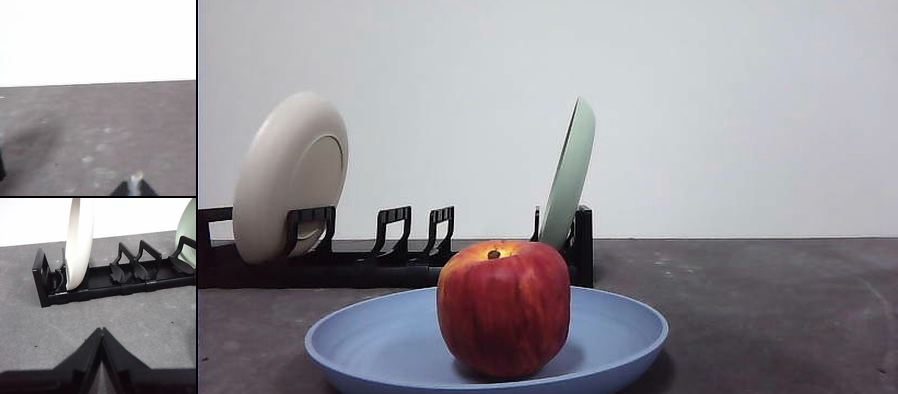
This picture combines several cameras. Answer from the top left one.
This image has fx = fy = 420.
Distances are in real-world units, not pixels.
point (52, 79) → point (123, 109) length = 195 mm
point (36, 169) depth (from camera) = 554 mm
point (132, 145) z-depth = 581 mm
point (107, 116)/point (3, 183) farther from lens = point (107, 116)
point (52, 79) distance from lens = 829 mm
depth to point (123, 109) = 693 mm
